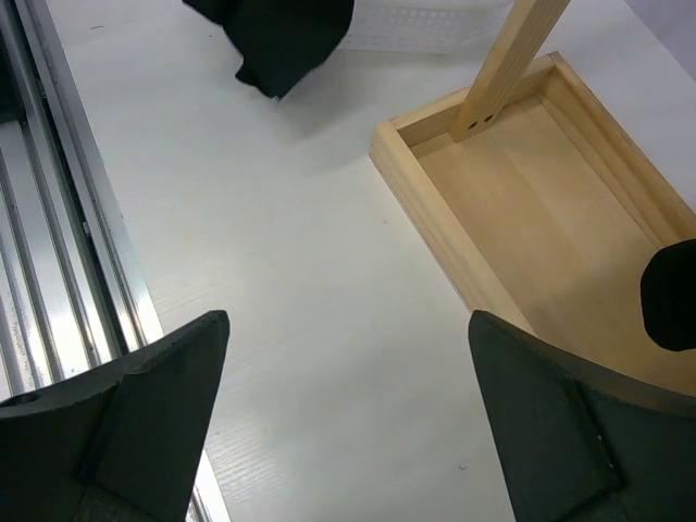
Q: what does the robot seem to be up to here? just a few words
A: maybe moving a black cloth, hard to be sure
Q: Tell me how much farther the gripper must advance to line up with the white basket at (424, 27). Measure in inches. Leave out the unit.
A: 14.7
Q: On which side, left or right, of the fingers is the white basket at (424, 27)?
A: right
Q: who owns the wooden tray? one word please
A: unknown
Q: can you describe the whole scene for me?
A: a dark two-fingered gripper is open over a white tabletop, with nothing between its fingers. on the right there's a shallow light-wood box with an upright wooden piece at one end, and a black shape at the right edge. a black cloth-like item and part of a white plastic basket are at the top, and shiny metal rails run along the left.
